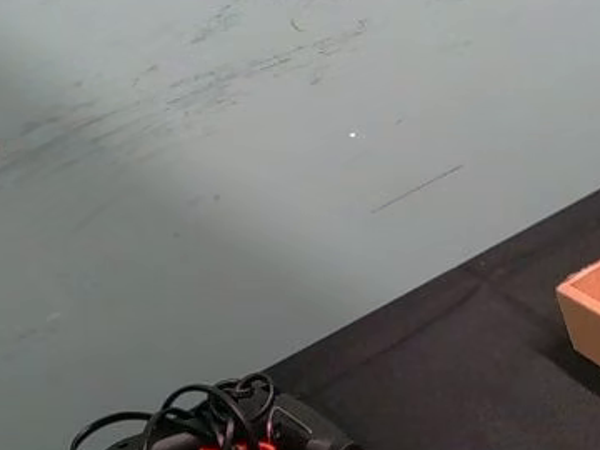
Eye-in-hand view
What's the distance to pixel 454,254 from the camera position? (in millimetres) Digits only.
767
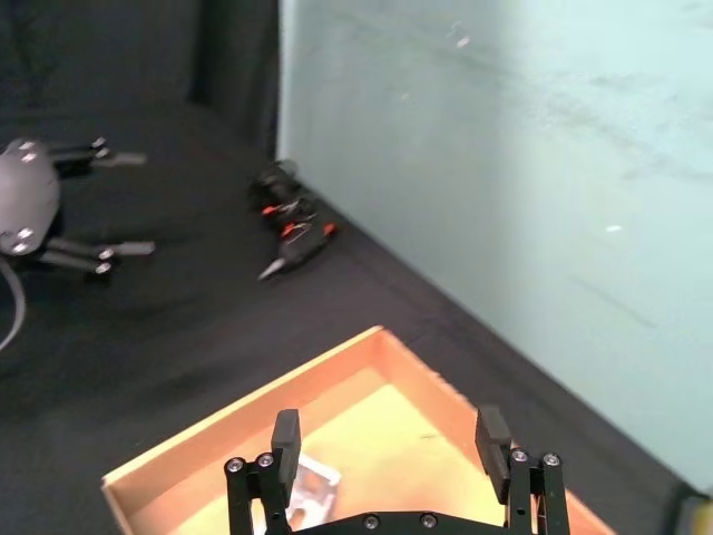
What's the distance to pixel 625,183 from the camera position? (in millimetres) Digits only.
542
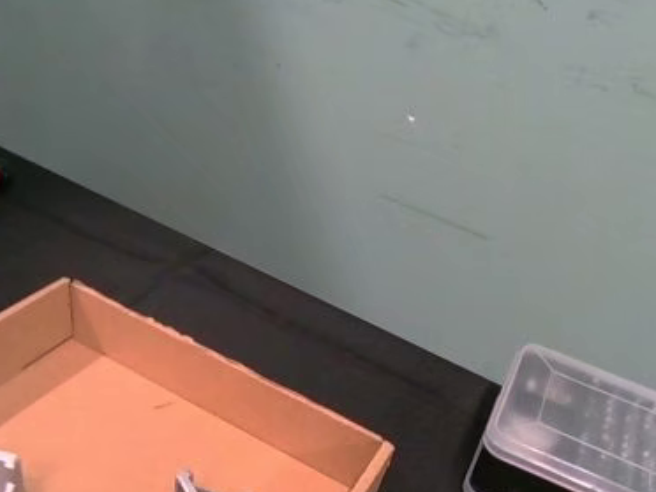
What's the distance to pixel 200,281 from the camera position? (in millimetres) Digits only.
465
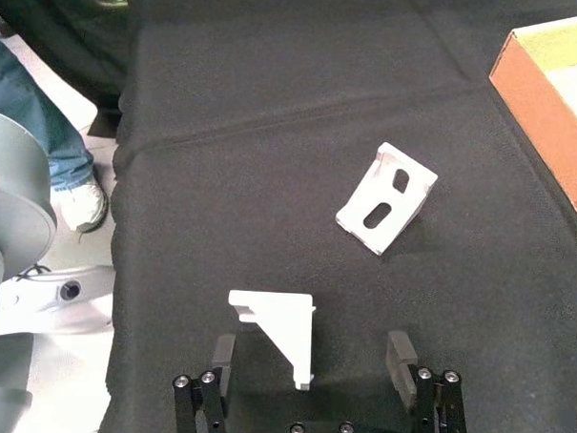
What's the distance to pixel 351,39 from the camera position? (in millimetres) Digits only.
311
